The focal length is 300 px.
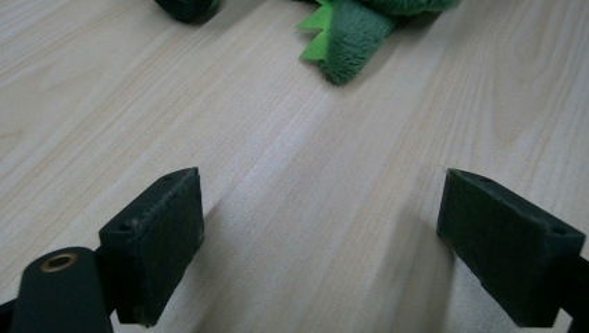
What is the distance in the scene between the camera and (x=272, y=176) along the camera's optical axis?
0.11m

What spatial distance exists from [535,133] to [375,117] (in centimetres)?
6.5

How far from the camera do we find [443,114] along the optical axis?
0.13m

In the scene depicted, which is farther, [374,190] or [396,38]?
[396,38]

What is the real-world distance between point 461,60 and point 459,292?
0.10 metres

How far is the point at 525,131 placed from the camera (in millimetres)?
122

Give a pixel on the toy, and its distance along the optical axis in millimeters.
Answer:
[347,42], 124 millimeters

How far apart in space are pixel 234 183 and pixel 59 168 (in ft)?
0.22

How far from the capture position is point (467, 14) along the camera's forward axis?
0.514ft

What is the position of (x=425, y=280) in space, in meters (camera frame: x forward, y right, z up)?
(0.096, 0.042, -0.036)

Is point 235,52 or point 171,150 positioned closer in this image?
point 171,150

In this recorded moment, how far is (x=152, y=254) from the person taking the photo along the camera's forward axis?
61 millimetres

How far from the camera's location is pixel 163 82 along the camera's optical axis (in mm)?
134

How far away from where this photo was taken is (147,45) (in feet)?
0.48

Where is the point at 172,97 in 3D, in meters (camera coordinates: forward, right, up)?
(0.130, -0.053, 0.030)

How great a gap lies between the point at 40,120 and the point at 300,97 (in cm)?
10.9

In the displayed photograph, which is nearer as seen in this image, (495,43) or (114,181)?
(114,181)

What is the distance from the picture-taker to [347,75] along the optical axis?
12.8 cm
